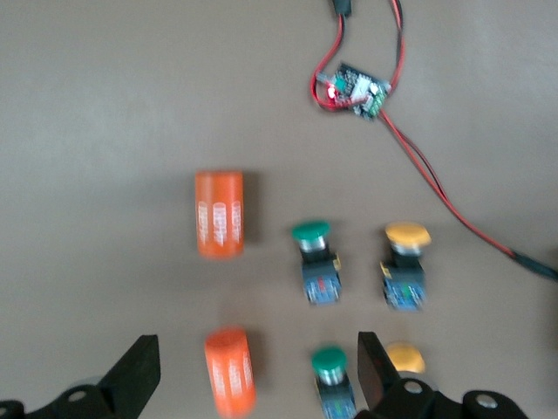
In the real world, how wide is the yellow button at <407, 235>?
Edge to edge, the yellow button at <407, 235> spans 3.8 centimeters.
